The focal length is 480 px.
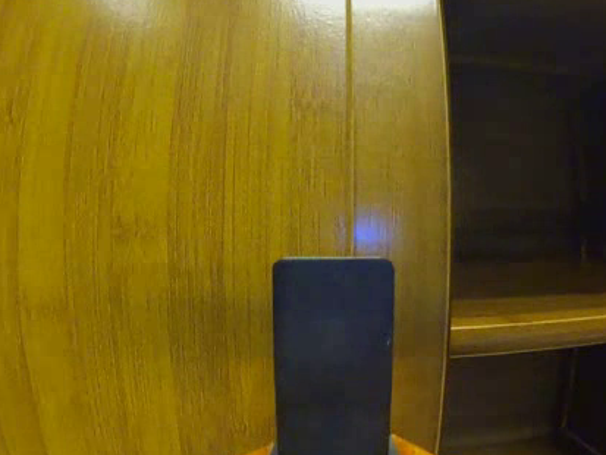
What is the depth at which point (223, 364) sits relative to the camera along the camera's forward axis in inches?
5.67

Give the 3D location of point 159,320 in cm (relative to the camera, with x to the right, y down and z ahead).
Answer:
(-4.7, 3.4, 14.4)

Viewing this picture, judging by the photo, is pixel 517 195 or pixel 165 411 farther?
pixel 517 195

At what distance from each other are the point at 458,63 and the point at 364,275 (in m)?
0.439

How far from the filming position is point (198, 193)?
0.144m

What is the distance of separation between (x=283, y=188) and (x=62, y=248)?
0.079 meters

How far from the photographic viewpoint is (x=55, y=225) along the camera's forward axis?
0.144 m

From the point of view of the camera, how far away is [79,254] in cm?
14.4

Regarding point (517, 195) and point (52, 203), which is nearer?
point (52, 203)

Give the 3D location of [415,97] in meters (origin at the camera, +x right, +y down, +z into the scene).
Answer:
(0.036, -0.047, 0.141)

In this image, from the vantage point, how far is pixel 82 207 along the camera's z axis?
144 mm

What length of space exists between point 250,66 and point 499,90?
16.25 inches

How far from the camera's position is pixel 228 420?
0.473 ft

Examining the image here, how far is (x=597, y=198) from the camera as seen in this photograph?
1.435 ft

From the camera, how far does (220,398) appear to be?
0.144m

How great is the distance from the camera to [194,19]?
0.144m

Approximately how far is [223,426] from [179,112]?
11.9 centimetres

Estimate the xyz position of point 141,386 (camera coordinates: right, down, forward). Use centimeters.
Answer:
(-5.5, 6.1, 14.5)

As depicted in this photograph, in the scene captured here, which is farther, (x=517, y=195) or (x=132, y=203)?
(x=517, y=195)

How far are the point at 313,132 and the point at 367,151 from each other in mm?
18

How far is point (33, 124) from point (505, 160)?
0.455 metres
